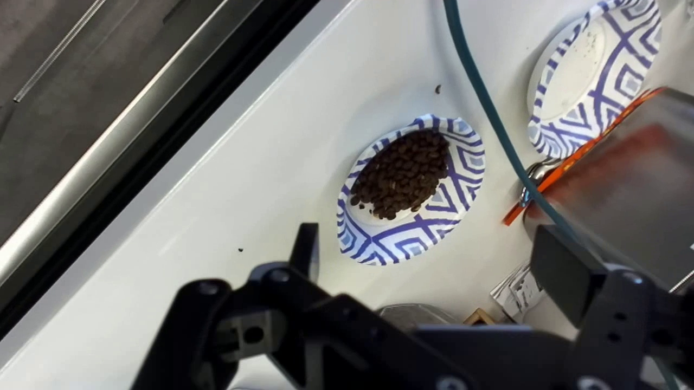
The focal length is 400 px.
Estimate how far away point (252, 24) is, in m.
0.28
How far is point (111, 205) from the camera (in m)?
0.32
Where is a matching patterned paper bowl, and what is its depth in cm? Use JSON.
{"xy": [379, 241], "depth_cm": 37.0}
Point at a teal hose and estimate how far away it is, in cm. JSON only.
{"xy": [456, 20], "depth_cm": 27.2}
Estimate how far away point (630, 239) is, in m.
0.41
